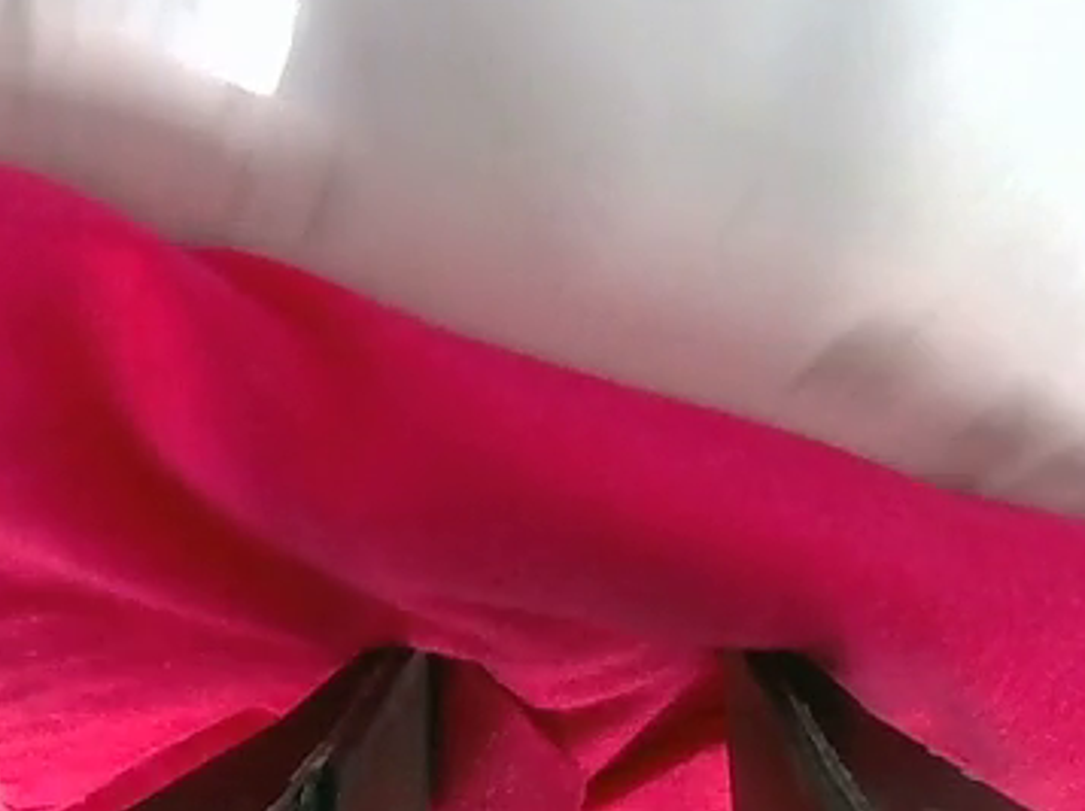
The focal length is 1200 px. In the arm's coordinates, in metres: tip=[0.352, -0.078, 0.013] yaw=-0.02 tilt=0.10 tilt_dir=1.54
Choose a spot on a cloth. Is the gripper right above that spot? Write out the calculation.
Cloth: at (117, 475)
Going straight down, the gripper lands at: (575, 642)
Error right in the image ≈ -0.045 m
Error up in the image ≈ 0.037 m
Image right, in the arm's axes = (cos(yaw), sin(yaw)) = (cos(-0.02), sin(-0.02)) = (1.000, -0.020)
Image up, in the arm's axes = (-sin(yaw), cos(yaw)) = (0.020, 1.000)
Move = error right × image right + error up × image up = -0.045 × (1.000, -0.020) + 0.037 × (0.020, 1.000) = (-0.044, 0.038) m
New position = tip + move = (0.352, -0.078) + (-0.044, 0.038) = (0.308, -0.040) m
Length of the move = √((-0.044)² + 0.038²) = 0.058 m
Lined up (within 0.02 m)? 0.058 ≥ 0.02, so no
